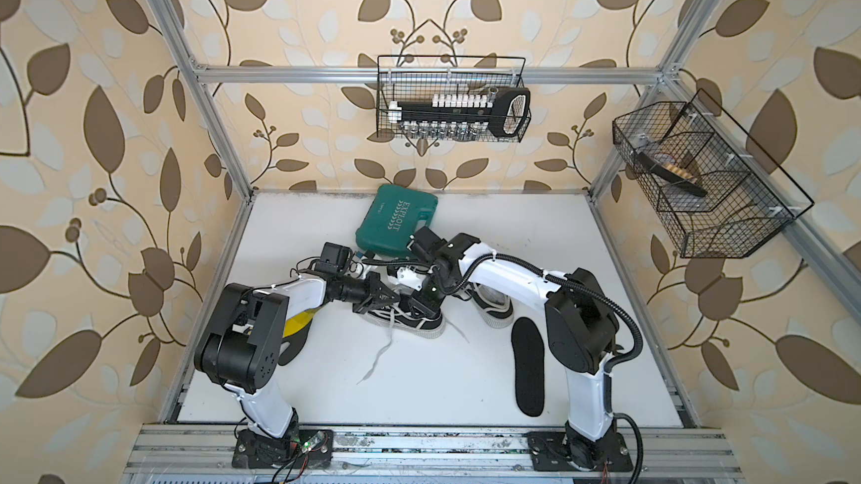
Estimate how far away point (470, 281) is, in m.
0.653
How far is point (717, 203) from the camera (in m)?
0.749
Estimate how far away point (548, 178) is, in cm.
122.0
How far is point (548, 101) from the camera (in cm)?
100.7
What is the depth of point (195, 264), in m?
0.987
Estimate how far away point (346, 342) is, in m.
0.911
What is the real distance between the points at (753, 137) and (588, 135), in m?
0.432
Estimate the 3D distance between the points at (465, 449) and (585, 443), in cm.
23.9
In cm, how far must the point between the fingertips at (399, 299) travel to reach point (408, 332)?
8.4
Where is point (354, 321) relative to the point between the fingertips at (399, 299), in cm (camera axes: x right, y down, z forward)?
-11.3, 6.3, 3.9
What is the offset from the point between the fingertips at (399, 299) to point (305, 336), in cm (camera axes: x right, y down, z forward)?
-23.4, 9.5, 2.2
